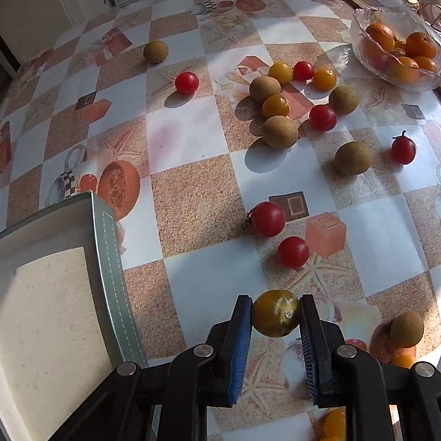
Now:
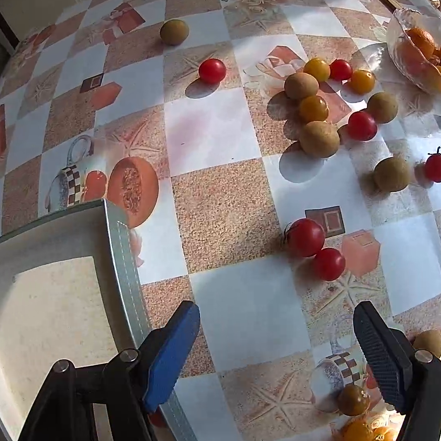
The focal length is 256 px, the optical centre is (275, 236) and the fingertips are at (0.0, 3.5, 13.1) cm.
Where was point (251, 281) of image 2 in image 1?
[219, 263]
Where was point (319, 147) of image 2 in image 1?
[278, 138]
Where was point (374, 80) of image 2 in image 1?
[335, 76]
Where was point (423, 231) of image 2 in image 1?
[394, 212]
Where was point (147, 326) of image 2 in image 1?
[126, 307]
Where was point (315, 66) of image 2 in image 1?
[278, 70]
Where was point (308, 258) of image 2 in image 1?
[270, 239]
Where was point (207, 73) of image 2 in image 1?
[182, 86]
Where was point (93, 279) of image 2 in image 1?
[83, 268]
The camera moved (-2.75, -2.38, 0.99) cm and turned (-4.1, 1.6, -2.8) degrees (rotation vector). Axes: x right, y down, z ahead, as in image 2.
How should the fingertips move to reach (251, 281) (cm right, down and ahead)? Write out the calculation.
Same point in image 1: (219, 263)
Lens distortion: small
Corrected for the turn = (219, 263) rotated by (4.1, -1.6, 2.8) degrees = (211, 242)
Disparity in x = 211 - 251 = -40 px
Pixels from centre = 211 - 275 = -64 px
Depth = (focal length * move right - pixels from centre * move ahead) / disparity = (256 * (-2.75) - (-64) * 0.99) / (-40) = (-704 - (-63.36)) / (-40) = -640.64 / (-40) = 16.0 cm
Right of the camera = (x - centre x) * depth / focal length = (251 - 275) * 16.0 / 256 = -1.5 cm
Down from the camera = (y - centre y) * depth / focal length = (281 - 236) * 16.0 / 256 = 2.8 cm
From the fingertips = (right, down, depth) - fingertips = (-1.5, 2.8, 16.0) - (0.0, 3.5, 13.1) = (-1.5, -0.7, 2.9) cm
Would closing now pinch that exact spot? no
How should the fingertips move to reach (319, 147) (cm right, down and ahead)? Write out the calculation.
Same point in image 1: (278, 138)
Lens distortion: small
Corrected for the turn = (278, 138) rotated by (4.1, -1.6, 2.8) degrees = (276, 116)
Disparity in x = 276 - 319 = -43 px
Pixels from centre = 276 - 275 = 1 px
Depth = (focal length * move right - pixels from centre * move ahead) / disparity = (256 * (-2.75) - 1 * 0.99) / (-43) = (-704 - 0.99) / (-43) = -704.99 / (-43) = 16.4 cm
Right of the camera ≈ 2.9 cm
Down from the camera ≈ -6.1 cm
From the fingertips = (right, down, depth) - fingertips = (2.9, -6.1, 16.4) - (0.0, 3.5, 13.1) = (2.9, -9.6, 3.3) cm
Would closing now pinch that exact spot? no
